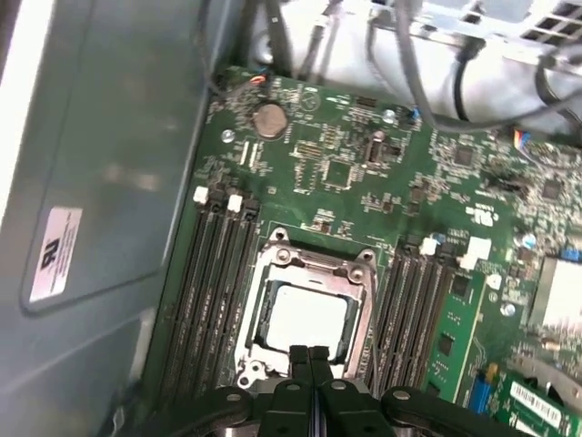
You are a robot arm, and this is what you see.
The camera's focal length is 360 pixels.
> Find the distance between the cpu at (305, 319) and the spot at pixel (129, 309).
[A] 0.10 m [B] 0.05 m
[A] 0.10 m
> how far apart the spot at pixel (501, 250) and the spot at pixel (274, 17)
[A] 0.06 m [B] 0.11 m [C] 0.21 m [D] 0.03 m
[C] 0.21 m
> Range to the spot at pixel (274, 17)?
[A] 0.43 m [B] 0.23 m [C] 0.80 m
[B] 0.23 m
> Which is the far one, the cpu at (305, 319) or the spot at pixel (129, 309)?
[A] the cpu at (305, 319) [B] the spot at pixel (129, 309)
[A] the cpu at (305, 319)
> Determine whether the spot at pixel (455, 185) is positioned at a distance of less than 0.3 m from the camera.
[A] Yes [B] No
[A] Yes
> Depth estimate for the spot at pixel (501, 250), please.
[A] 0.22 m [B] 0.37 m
[A] 0.22 m
